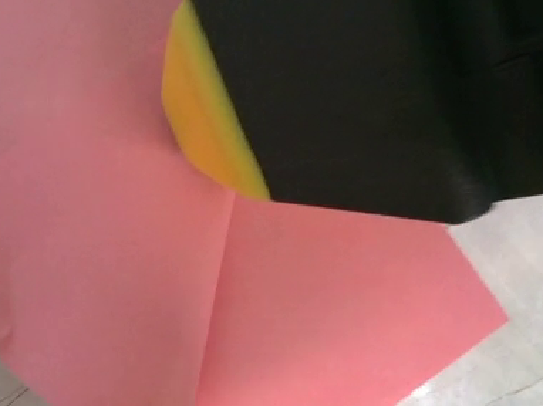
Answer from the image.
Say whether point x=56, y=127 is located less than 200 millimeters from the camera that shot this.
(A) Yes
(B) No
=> (A) Yes
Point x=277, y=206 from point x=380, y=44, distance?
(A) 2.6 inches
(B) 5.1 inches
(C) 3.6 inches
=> (A) 2.6 inches
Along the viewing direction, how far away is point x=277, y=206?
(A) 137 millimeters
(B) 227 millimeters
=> (A) 137 millimeters
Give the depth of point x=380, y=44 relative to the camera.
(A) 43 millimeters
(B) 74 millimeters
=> (B) 74 millimeters
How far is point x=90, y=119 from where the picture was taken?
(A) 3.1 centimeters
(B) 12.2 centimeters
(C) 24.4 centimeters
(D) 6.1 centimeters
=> (B) 12.2 centimeters
